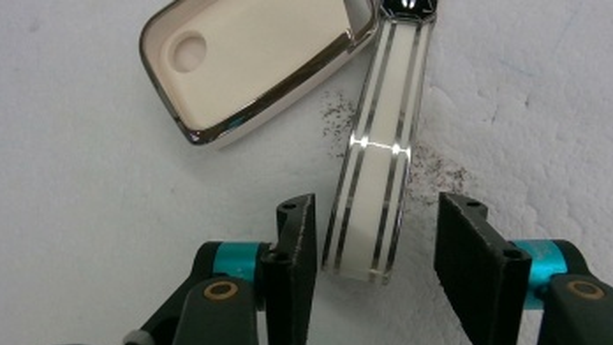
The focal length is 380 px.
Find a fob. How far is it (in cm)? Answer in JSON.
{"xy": [252, 60], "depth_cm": 11.4}
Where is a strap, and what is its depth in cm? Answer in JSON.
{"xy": [379, 176], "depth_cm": 10.1}
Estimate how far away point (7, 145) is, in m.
0.128
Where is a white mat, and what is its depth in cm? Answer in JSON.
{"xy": [78, 219], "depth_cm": 12.4}
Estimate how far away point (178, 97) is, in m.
0.109
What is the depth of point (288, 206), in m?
0.088
